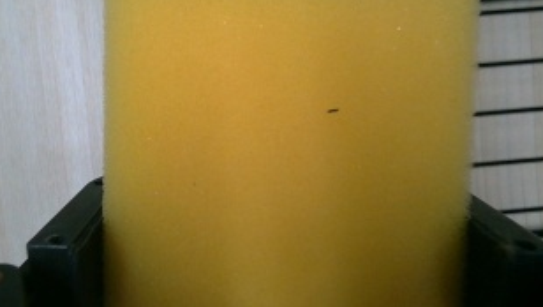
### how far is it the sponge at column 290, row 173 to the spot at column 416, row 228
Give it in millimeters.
roughly 27 mm

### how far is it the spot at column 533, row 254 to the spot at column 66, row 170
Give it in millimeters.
roughly 157 mm

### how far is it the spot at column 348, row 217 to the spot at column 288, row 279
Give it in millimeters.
roughly 16 mm

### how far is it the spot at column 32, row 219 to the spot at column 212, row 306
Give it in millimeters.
roughly 121 mm

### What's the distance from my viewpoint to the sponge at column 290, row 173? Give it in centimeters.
roughly 7.0 cm

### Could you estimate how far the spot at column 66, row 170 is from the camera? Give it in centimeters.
roughly 15.4 cm

